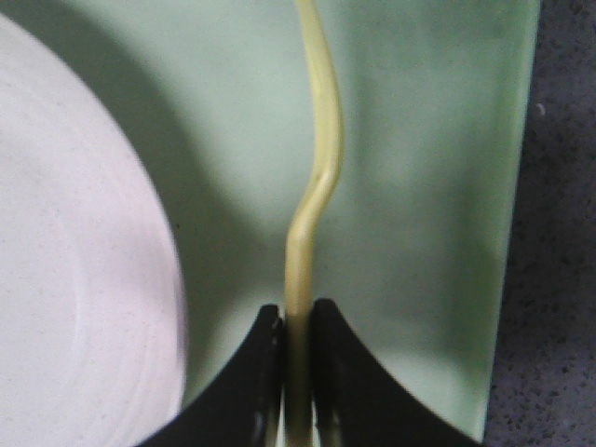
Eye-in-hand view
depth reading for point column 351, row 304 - 150 millimetres
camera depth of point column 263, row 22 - 143 millimetres
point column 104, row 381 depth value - 152 millimetres
